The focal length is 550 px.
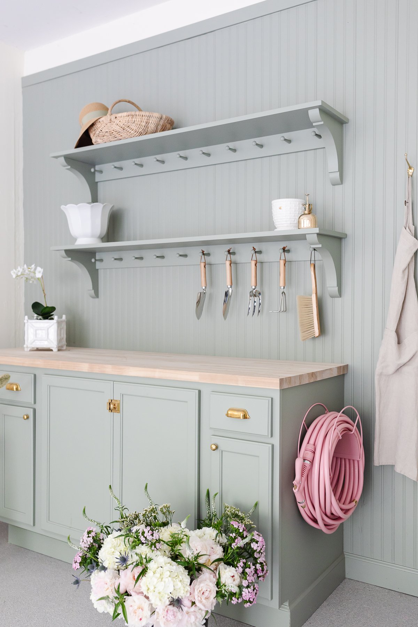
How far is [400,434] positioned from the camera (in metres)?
2.11

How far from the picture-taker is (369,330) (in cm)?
230

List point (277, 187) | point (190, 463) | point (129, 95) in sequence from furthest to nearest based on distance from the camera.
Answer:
1. point (129, 95)
2. point (277, 187)
3. point (190, 463)

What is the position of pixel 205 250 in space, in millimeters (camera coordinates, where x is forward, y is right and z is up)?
(2699, -16, 309)

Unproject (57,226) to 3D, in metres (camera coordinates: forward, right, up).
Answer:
(3.30, -0.92, 0.52)

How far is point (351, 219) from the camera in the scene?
234 cm

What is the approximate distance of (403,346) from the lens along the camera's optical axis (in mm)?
2145

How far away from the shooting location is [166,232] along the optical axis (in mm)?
2854

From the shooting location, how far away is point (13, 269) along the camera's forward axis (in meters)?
3.41

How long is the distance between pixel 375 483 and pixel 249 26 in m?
2.15

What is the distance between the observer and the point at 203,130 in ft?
7.84

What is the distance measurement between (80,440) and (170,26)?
2.13 metres

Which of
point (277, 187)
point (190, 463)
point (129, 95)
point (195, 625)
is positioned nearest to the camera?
point (195, 625)

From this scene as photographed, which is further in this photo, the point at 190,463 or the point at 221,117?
the point at 221,117

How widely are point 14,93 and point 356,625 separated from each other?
3386mm

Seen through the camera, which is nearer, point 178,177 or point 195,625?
point 195,625

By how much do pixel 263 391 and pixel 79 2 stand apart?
2342mm

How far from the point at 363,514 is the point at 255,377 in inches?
36.9

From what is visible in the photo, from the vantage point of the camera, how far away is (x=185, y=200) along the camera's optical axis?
279 cm

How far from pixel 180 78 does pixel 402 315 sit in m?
1.65

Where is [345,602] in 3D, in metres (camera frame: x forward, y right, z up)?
(2.14, 0.54, -1.13)

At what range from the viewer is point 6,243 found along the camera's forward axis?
3385 millimetres

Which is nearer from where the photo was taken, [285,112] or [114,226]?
[285,112]
